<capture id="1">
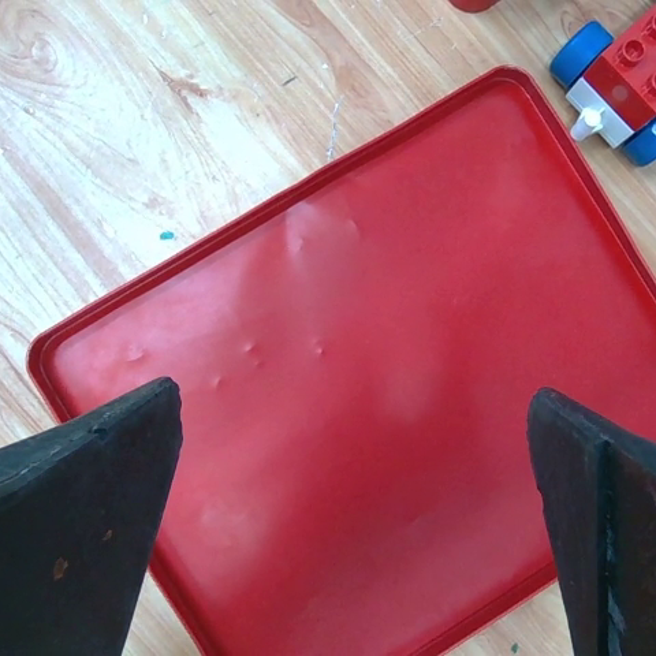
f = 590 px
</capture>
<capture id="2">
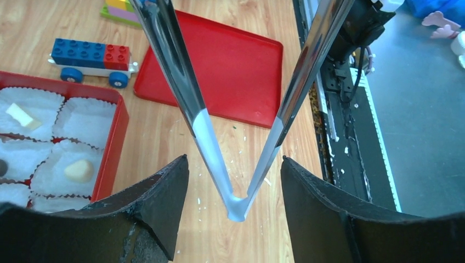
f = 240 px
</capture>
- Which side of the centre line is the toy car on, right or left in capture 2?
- left
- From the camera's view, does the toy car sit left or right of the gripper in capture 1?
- right
